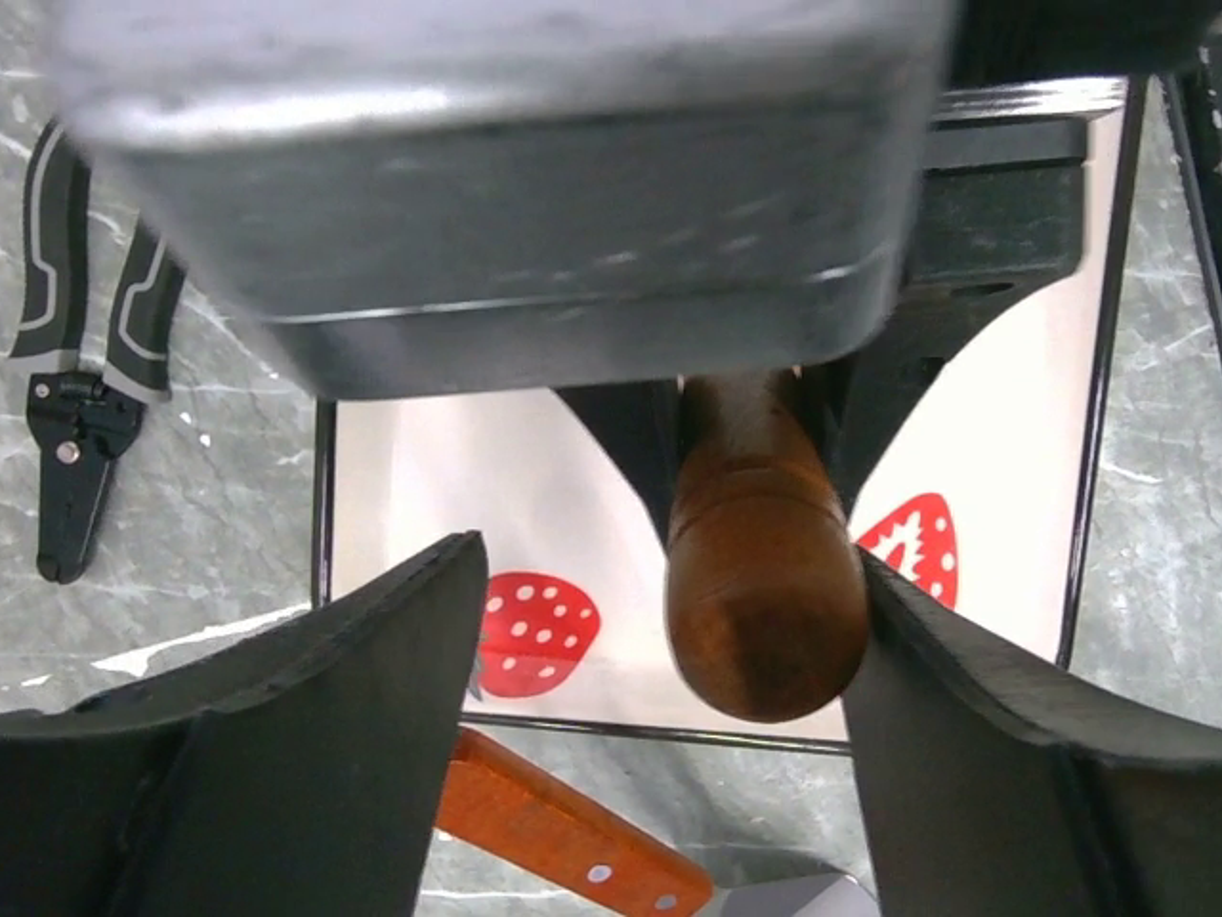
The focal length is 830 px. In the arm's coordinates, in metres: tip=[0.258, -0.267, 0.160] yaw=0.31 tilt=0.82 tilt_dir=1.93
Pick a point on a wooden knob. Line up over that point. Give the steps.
Wooden knob: pixel (766, 583)
Where the gripper would land: (692, 485)
Offset right in the picture ≈ 0.018 m
Offset up in the picture ≈ 0.006 m (as if seen from straight overhead; perspective puts the point's pixel below the landing spot)
Picture right, in the arm's axes = (cos(yaw), sin(yaw)) = (cos(0.31), sin(0.31)) = (0.952, 0.305)
Picture up, in the arm's axes = (-sin(yaw), cos(yaw)) = (-0.305, 0.952)
Move = offset right × picture right + offset up × picture up = 0.018 × (0.952, 0.305) + 0.006 × (-0.305, 0.952) = (0.015, 0.011) m
New position = tip + move = (0.258, -0.267) + (0.015, 0.011) = (0.273, -0.256) m
Distance to move = √(0.015² + 0.011²) = 0.019 m
Already lined up (within 0.02 m)? 0.019 < 0.02, so yes
